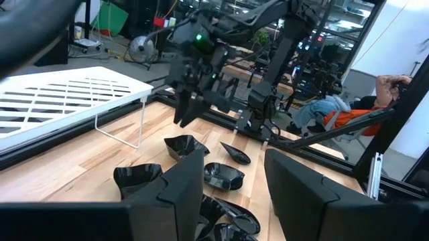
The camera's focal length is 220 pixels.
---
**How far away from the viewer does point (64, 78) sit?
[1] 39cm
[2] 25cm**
[1] 39cm

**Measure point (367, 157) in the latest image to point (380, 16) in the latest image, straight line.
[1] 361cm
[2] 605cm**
[1] 361cm

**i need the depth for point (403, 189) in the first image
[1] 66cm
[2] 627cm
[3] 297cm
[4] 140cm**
[1] 66cm

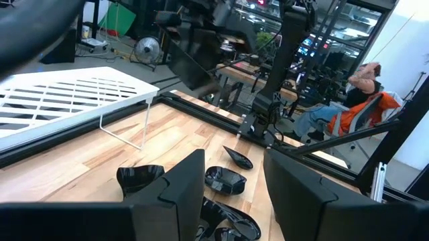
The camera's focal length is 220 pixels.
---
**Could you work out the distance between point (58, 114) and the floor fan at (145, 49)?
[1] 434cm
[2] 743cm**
[1] 434cm

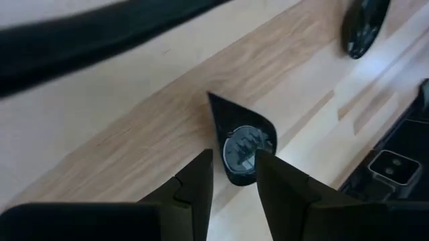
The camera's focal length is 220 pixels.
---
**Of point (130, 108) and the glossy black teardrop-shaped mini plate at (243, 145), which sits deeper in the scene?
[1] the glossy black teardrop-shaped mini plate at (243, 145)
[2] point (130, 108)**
[1] the glossy black teardrop-shaped mini plate at (243, 145)

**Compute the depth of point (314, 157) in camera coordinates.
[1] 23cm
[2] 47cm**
[1] 23cm

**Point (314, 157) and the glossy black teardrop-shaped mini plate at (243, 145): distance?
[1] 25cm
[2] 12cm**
[2] 12cm

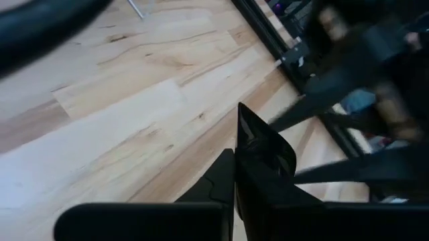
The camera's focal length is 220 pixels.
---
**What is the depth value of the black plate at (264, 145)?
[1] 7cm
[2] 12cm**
[2] 12cm

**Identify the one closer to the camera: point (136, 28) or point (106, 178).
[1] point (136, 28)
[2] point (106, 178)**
[2] point (106, 178)

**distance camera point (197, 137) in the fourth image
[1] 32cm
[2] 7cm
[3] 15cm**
[1] 32cm

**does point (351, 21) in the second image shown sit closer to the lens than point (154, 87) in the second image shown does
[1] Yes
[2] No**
[2] No

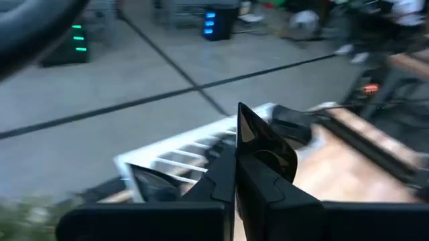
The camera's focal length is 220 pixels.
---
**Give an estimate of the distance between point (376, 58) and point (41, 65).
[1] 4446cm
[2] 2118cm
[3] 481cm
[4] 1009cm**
[3] 481cm

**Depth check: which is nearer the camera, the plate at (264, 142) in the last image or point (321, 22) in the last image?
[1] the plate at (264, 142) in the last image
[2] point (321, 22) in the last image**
[1] the plate at (264, 142) in the last image

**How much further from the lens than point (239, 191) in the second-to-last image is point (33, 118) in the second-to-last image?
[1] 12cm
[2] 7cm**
[1] 12cm

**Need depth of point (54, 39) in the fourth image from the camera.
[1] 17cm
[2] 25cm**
[2] 25cm

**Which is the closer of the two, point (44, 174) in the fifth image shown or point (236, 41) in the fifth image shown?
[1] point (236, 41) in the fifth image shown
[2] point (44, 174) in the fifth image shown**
[2] point (44, 174) in the fifth image shown

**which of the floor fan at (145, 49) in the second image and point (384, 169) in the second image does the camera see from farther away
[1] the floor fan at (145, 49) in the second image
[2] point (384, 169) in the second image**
[1] the floor fan at (145, 49) in the second image

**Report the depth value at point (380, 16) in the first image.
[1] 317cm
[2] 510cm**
[1] 317cm

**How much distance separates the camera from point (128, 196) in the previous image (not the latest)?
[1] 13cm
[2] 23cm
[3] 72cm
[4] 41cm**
[2] 23cm

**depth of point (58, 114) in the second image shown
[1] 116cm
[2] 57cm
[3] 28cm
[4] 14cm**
[3] 28cm

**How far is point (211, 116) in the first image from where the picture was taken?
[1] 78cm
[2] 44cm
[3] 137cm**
[1] 78cm

